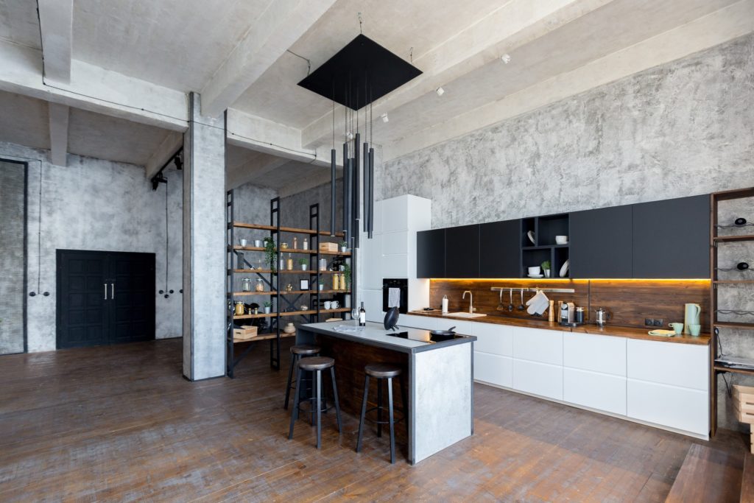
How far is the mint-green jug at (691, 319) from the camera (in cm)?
370.5
